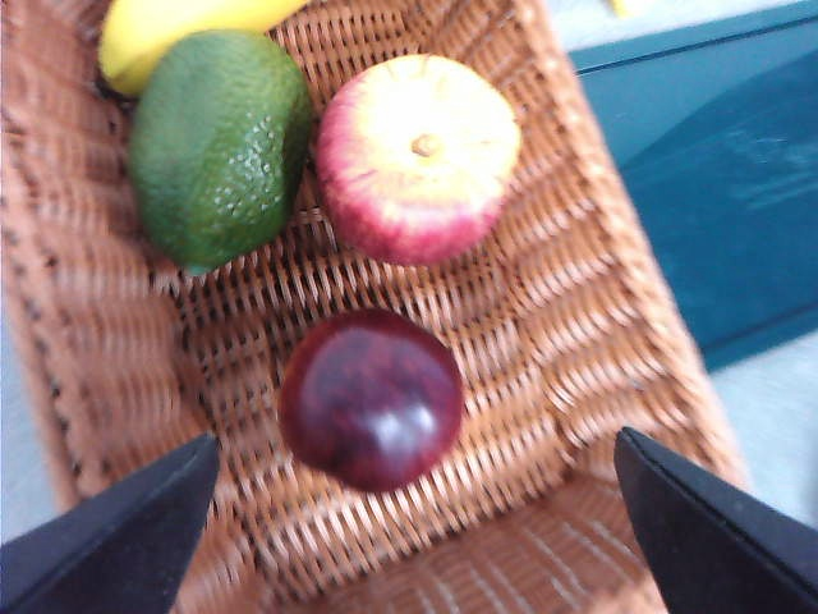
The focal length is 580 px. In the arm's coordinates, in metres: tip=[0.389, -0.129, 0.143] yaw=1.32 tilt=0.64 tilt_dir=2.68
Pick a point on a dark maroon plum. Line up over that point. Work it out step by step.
Dark maroon plum: at (372, 398)
Where the gripper would land: (397, 452)
Gap right in the picture ≈ -0.008 m
Gap up in the picture ≈ 0.015 m
Picture right, in the arm's axes = (cos(yaw), sin(yaw)) = (cos(1.32), sin(1.32)) = (0.248, 0.969)
Picture up, in the arm's axes = (-sin(yaw), cos(yaw)) = (-0.969, 0.248)
Move = gap right × picture right + gap up × picture up = -0.008 × (0.248, 0.969) + 0.015 × (-0.969, 0.248) = (-0.017, -0.004) m
New position = tip + move = (0.389, -0.129) + (-0.017, -0.004) = (0.372, -0.133) m
Length of the move = √((-0.017)² + (-0.004)²) = 0.017 m
Lined up before moving (within 0.02 m)? 0.017 < 0.02, so yes
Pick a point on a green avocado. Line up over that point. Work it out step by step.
Green avocado: at (219, 143)
Where the gripper would land: (397, 452)
Gap right in the picture ≈ -0.058 m
Gap up in the picture ≈ 0.096 m
Picture right, in the arm's axes = (cos(yaw), sin(yaw)) = (cos(1.32), sin(1.32)) = (0.248, 0.969)
Picture up, in the arm's axes = (-sin(yaw), cos(yaw)) = (-0.969, 0.248)
Move = gap right × picture right + gap up × picture up = -0.058 × (0.248, 0.969) + 0.096 × (-0.969, 0.248) = (-0.107, -0.032) m
New position = tip + move = (0.389, -0.129) + (-0.107, -0.032) = (0.282, -0.161) m
Length of the move = √((-0.107)² + (-0.032)²) = 0.112 m
Lined up before moving (within 0.02 m)? 0.112 ≥ 0.02, so no
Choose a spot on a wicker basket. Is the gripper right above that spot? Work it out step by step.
Wicker basket: at (575, 321)
Where the gripper would land: (397, 452)
Gap right in the picture ≈ 0.072 m
Gap up in the picture ≈ 0.049 m
Picture right, in the arm's axes = (cos(yaw), sin(yaw)) = (cos(1.32), sin(1.32)) = (0.248, 0.969)
Picture up, in the arm's axes = (-sin(yaw), cos(yaw)) = (-0.969, 0.248)
Move = gap right × picture right + gap up × picture up = 0.072 × (0.248, 0.969) + 0.049 × (-0.969, 0.248) = (-0.030, 0.082) m
New position = tip + move = (0.389, -0.129) + (-0.030, 0.082) = (0.359, -0.047) m
Length of the move = √((-0.030)² + 0.082²) = 0.087 m
Lined up (within 0.02 m)? 0.087 ≥ 0.02, so no
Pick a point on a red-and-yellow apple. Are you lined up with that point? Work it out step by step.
Red-and-yellow apple: at (416, 154)
Where the gripper would land: (397, 452)
Gap right in the picture ≈ 0.004 m
Gap up in the picture ≈ 0.092 m
Picture right, in the arm's axes = (cos(yaw), sin(yaw)) = (cos(1.32), sin(1.32)) = (0.248, 0.969)
Picture up, in the arm's axes = (-sin(yaw), cos(yaw)) = (-0.969, 0.248)
Move = gap right × picture right + gap up × picture up = 0.004 × (0.248, 0.969) + 0.092 × (-0.969, 0.248) = (-0.088, 0.027) m
New position = tip + move = (0.389, -0.129) + (-0.088, 0.027) = (0.301, -0.102) m
Length of the move = √((-0.088)² + 0.027²) = 0.092 m
Lined up (within 0.02 m)? 0.092 ≥ 0.02, so no
